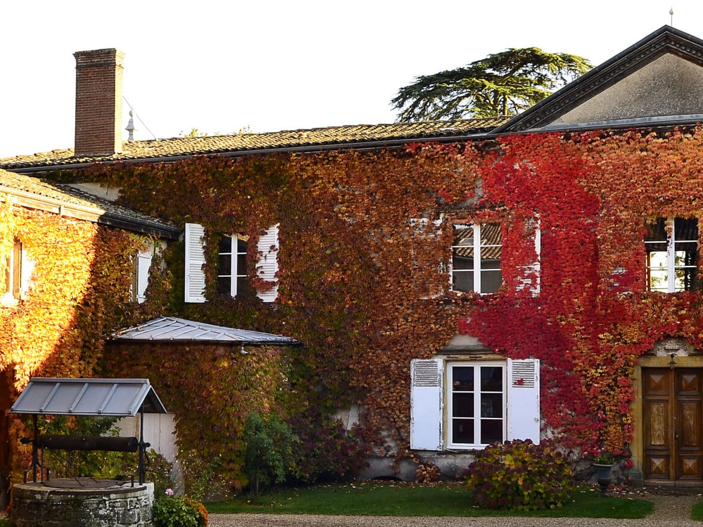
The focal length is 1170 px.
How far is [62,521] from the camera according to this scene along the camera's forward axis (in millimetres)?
11213

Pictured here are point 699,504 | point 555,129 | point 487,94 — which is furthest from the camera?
point 487,94

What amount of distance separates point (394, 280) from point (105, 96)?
6.65 m

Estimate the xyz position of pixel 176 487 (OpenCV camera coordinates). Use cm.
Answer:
(-244, 313, 1633)

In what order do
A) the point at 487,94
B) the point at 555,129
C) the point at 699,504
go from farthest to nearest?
the point at 487,94 → the point at 555,129 → the point at 699,504

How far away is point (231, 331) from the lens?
57.2 ft

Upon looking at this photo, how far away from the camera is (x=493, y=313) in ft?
59.6

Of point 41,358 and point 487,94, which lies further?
point 487,94

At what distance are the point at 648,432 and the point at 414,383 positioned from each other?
11.8 feet

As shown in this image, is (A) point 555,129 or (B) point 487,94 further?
(B) point 487,94

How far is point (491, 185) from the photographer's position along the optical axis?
60.2 feet

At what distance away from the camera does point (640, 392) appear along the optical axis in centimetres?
1764

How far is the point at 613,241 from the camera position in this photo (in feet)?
58.2

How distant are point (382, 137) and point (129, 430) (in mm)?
6106

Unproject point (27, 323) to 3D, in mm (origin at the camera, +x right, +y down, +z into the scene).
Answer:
(-4364, 804, 15779)

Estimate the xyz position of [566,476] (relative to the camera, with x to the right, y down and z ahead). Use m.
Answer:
(2.87, 2.84, 15.69)

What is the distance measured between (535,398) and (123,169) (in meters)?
7.93

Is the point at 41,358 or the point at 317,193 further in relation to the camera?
the point at 317,193

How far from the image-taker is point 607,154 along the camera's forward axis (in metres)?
17.9

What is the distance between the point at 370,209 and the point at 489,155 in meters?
2.06

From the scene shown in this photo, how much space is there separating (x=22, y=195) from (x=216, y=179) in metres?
4.38

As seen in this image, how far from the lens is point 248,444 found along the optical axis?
16.3 metres

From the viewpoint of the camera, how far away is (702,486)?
17181 mm
